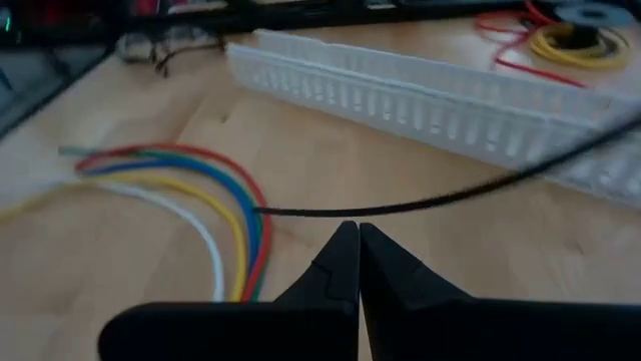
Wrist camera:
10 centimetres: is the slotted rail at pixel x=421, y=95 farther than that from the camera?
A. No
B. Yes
B.
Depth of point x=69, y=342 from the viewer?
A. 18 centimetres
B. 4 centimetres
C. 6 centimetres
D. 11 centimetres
A.
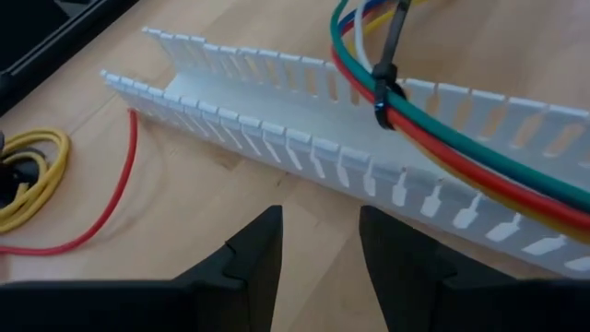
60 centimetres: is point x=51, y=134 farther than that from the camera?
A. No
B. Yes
A.
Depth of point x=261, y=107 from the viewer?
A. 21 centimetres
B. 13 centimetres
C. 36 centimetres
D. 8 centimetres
A.
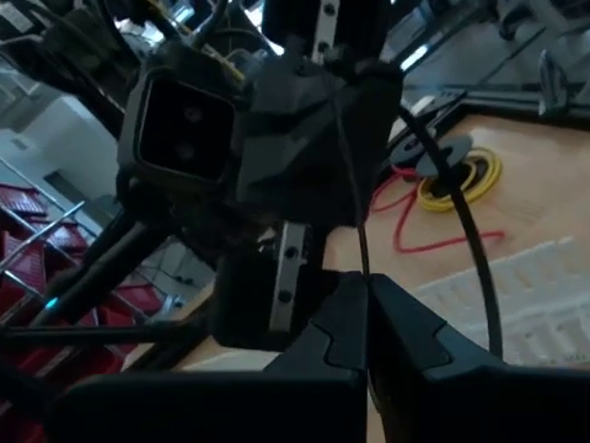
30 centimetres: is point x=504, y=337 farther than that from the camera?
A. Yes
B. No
B.
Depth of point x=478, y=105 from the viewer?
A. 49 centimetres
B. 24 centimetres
A.
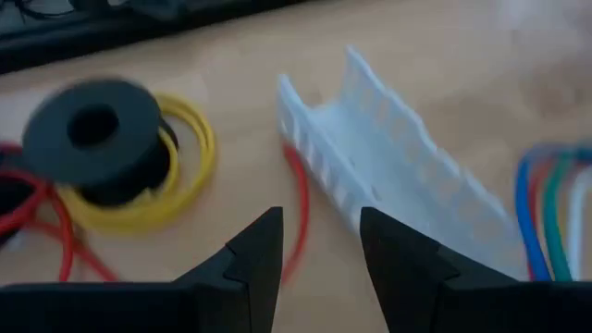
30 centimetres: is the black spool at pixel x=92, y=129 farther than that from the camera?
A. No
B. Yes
A.
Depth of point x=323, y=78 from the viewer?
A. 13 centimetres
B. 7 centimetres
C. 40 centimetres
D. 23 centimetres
D.
